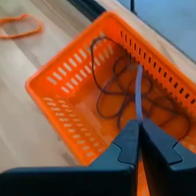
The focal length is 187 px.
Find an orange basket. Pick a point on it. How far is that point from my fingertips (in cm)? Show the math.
Where the fingertips would meet: at (142, 126), depth ≈ 10.9 cm
Orange basket: at (74, 89), depth ≈ 22.0 cm
Forward = object depth - fingertip depth = 22.0 - 10.9 = 11.1 cm
Right of the fingertips ≈ -6.9 cm
Down from the fingertips ≈ -2.4 cm
Total distance = sqrt(forward^2 + right^2 + down^2) = sqrt(11.1^2 + (-6.9)^2 + (-2.4)^2) = 13.3 cm
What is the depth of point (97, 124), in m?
0.21
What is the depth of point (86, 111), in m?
0.21
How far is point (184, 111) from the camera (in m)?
0.20
